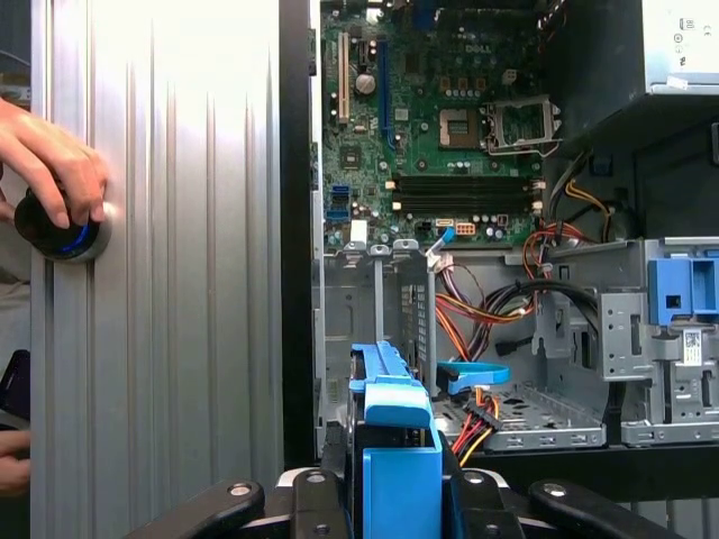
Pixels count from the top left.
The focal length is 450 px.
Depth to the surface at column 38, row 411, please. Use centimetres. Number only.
42.7

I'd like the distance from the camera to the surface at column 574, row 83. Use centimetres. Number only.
40.3

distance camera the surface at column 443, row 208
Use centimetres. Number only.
44.0

